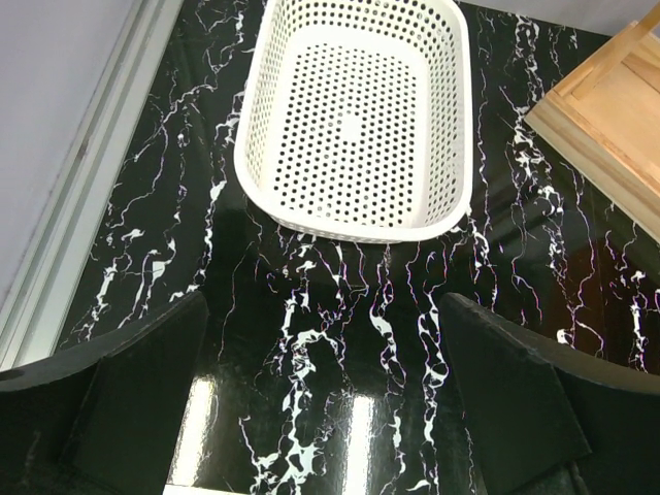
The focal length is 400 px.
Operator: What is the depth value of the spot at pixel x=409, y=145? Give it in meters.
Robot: roughly 0.514 meters
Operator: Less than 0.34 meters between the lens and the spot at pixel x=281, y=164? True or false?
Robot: false
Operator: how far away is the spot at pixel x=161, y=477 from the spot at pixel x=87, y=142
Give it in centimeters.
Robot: roughly 49.2 centimeters
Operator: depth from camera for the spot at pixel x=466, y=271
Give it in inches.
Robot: roughly 18.6 inches
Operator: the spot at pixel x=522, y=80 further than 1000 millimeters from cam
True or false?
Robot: false
